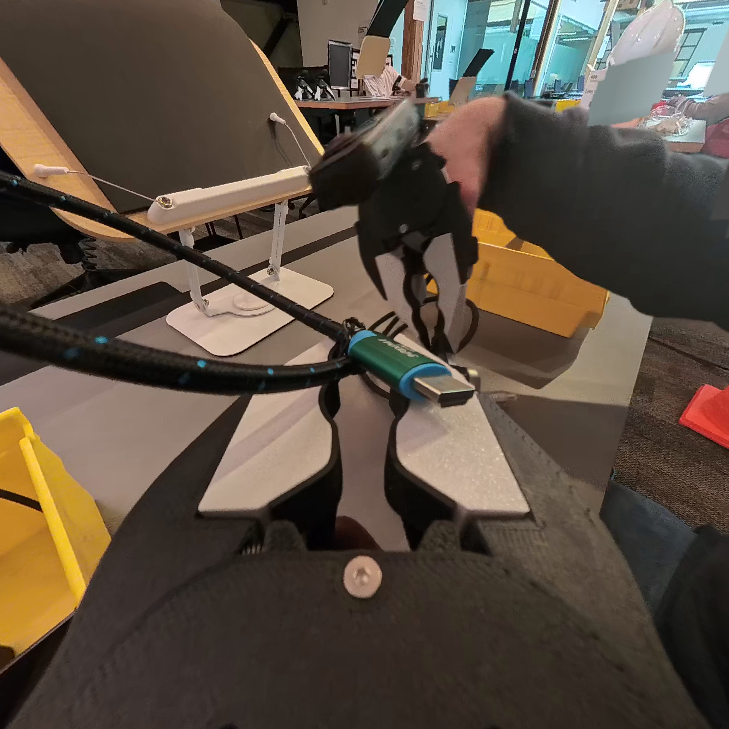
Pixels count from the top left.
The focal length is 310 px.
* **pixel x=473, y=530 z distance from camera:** 6 cm
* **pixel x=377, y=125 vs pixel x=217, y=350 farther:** pixel x=217, y=350
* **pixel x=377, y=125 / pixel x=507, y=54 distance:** 692 cm
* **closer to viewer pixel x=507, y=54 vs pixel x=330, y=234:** pixel x=330, y=234
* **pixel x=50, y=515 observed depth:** 15 cm
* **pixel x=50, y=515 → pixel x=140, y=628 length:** 17 cm
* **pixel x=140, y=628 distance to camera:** 4 cm
